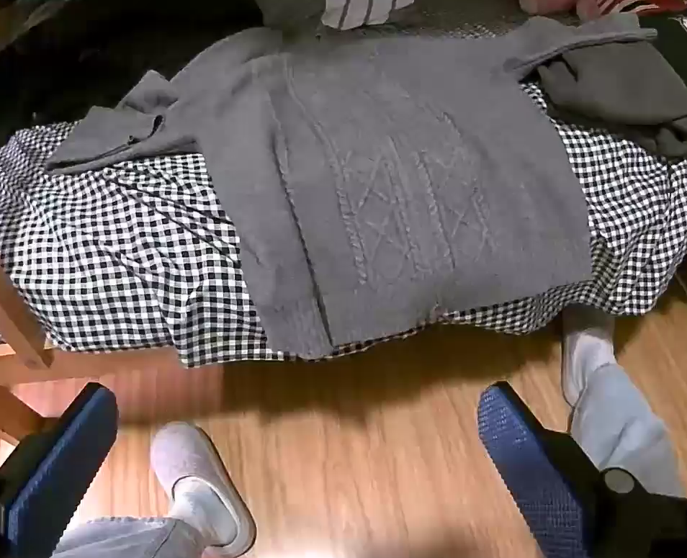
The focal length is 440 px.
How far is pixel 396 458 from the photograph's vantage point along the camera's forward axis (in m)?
0.880

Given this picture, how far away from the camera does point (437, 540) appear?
0.768 metres

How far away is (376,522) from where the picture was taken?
0.806 m

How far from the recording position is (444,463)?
2.819ft

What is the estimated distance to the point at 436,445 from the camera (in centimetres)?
88.4

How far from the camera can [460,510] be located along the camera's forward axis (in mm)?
797

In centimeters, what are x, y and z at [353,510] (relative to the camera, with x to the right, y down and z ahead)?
(3.2, 47.6, 82.5)

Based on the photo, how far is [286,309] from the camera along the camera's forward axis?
56.8cm

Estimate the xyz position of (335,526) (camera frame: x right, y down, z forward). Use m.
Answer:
(-0.004, 0.507, 0.808)

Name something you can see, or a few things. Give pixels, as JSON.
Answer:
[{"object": "checked bedsheet", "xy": [75, 258]}, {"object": "wooden floor", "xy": [364, 438]}]

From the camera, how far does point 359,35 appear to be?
839 millimetres
